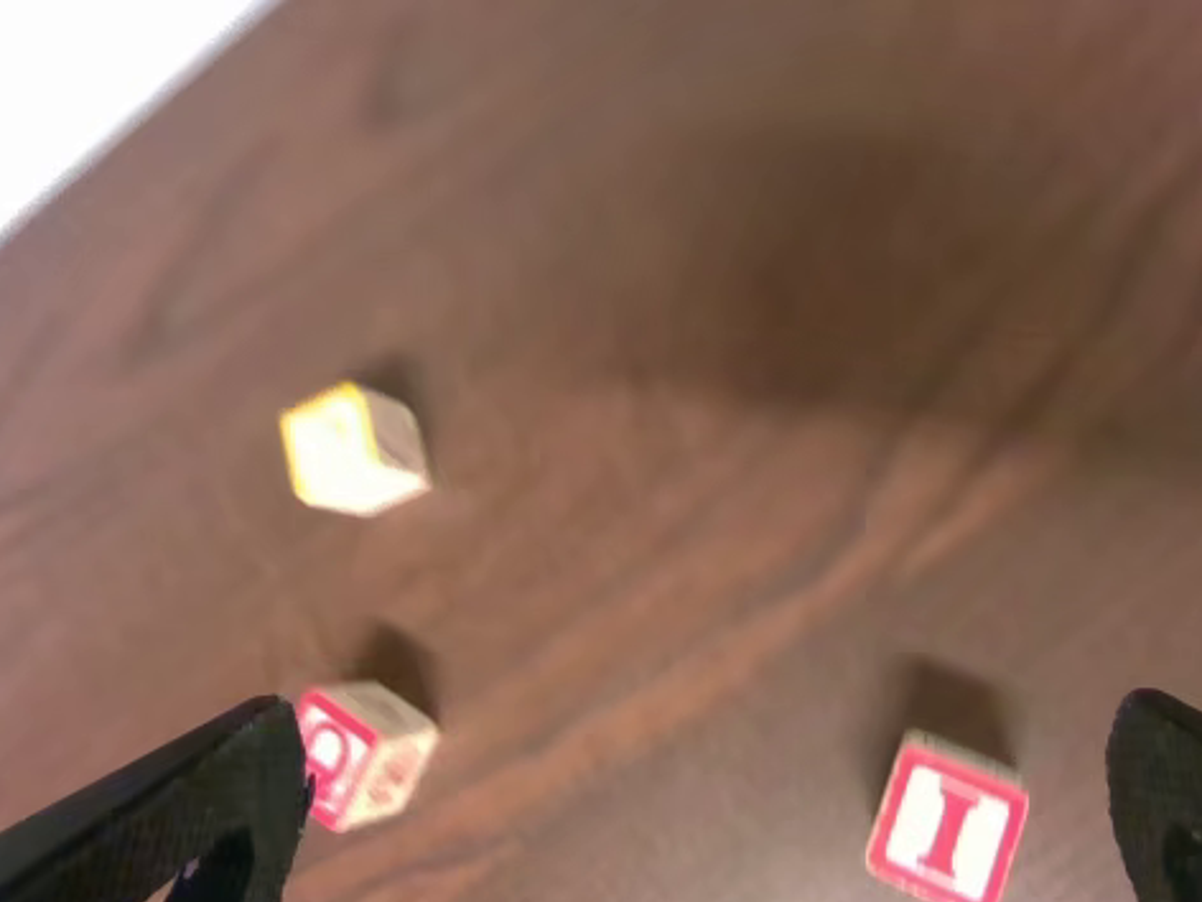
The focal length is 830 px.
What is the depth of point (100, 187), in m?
0.35
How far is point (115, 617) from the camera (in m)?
0.30
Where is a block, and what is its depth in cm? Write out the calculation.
Pixel: (943, 844)
Edge pixels: (881, 804), (1014, 848)
Span in pixels = sqrt((1014 - 881)^2 + (848 - 804)^2) = 140 px
Real span: about 3.0 cm
Depth = focal length * real span / span in pixels = 830 * 3.0 / 140 = 17.8 cm
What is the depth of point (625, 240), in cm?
27.7
